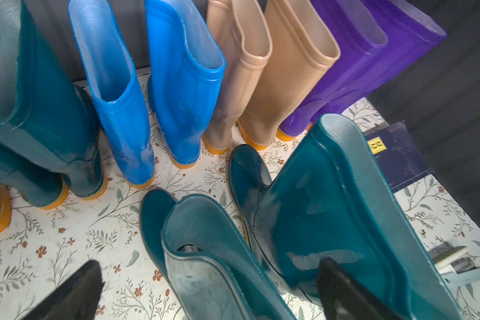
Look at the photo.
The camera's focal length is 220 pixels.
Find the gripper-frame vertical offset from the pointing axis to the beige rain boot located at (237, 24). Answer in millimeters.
It's 88 millimeters up.

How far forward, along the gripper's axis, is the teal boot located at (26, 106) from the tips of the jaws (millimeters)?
Around 124 millimeters forward.

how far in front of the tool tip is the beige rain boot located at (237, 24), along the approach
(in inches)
9.5 inches in the pointing direction.

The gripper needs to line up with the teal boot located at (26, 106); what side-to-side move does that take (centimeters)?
Something like 15.8 centimeters to the left.

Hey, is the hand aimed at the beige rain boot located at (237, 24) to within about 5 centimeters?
no

